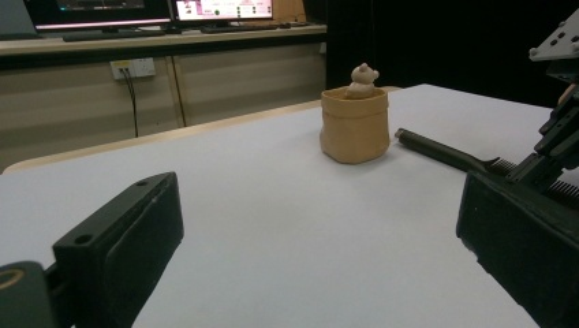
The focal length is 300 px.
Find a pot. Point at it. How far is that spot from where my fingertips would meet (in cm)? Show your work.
Where the fingertips would meet: pixel (316, 181), depth ≈ 11.2 cm
Pot: pixel (354, 125), depth ≈ 32.1 cm
Ahead = object depth − fingertip depth = 32.1 − 11.2 = 20.9 cm
Right of the fingertips ≈ 6.1 cm
Down from the fingertips ≈ -4.9 cm
Distance = √(ahead² + right² + down²) = √(20.9² + 6.1² + (-4.9)²) = 22.3 cm
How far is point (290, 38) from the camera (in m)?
1.574
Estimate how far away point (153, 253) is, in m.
0.073
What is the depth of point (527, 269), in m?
0.068
